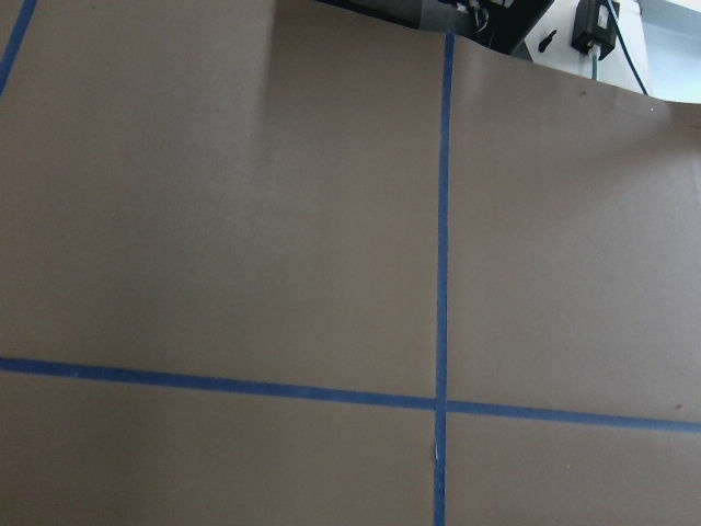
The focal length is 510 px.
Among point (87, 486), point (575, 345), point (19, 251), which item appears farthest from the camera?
point (575, 345)

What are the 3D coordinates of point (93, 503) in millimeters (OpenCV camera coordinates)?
(-178, 167, 347)

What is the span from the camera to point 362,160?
1.606 feet

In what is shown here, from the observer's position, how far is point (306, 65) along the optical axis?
50.4 centimetres

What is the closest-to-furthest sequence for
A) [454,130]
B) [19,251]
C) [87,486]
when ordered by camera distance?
[87,486] < [19,251] < [454,130]

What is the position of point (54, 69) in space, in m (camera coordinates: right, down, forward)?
(-0.254, -0.164, 0.431)

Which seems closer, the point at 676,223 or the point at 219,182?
the point at 219,182

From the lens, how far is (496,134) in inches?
21.50

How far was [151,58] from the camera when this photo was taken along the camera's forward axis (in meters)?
0.460

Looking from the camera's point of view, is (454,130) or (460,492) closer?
(460,492)

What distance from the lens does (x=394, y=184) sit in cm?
49.1

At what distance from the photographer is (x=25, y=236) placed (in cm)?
38.6

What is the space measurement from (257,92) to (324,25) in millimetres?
114

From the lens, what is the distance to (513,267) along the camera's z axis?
1.640ft

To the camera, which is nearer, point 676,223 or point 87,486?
point 87,486

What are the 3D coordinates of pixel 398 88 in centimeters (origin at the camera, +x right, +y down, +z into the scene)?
(4.8, -18.0, 52.8)

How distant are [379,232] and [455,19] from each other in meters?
0.354

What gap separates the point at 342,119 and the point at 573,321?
0.302 meters

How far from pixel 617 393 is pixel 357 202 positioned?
0.312m

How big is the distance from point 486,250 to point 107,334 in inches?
13.52

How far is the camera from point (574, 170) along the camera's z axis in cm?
56.1

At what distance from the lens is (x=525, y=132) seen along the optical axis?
0.558m

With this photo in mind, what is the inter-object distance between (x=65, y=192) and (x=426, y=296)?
1.036 ft
